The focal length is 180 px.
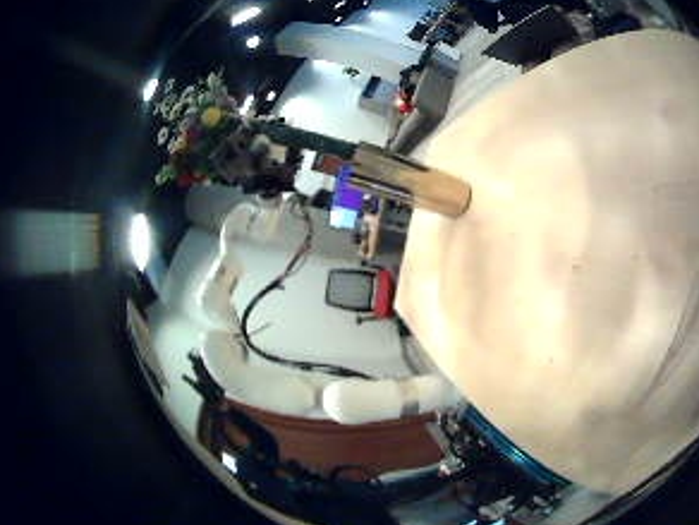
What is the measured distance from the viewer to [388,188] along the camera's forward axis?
345 millimetres

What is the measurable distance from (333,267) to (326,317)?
24.99 inches

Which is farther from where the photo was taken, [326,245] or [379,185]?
[326,245]

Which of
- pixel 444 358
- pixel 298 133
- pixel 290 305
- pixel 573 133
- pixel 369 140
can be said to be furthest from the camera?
pixel 369 140

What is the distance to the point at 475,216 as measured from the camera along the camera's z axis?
31.1cm

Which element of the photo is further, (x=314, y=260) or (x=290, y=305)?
(x=314, y=260)

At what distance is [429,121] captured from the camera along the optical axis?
2093 mm

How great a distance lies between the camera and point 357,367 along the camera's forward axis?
190.0 centimetres

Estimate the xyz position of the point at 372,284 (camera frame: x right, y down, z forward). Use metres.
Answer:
(0.241, 0.239, 2.043)

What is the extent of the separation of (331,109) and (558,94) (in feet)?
15.123

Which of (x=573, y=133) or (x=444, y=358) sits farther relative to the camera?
(x=444, y=358)

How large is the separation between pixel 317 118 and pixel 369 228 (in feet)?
11.404

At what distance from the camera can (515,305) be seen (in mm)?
192

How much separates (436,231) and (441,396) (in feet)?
1.471

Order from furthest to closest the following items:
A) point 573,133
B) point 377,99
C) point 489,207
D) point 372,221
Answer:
1. point 377,99
2. point 372,221
3. point 489,207
4. point 573,133

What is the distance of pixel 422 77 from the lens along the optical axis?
1.736 m

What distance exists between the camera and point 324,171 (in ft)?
12.127

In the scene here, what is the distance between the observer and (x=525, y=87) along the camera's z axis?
0.455 ft

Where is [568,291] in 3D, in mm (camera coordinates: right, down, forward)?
(251, 51, 106)

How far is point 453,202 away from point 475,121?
0.297 meters

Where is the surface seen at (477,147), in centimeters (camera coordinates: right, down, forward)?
(29.6, -29.8, 31.5)

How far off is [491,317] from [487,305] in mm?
25

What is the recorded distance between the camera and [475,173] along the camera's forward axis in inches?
12.59
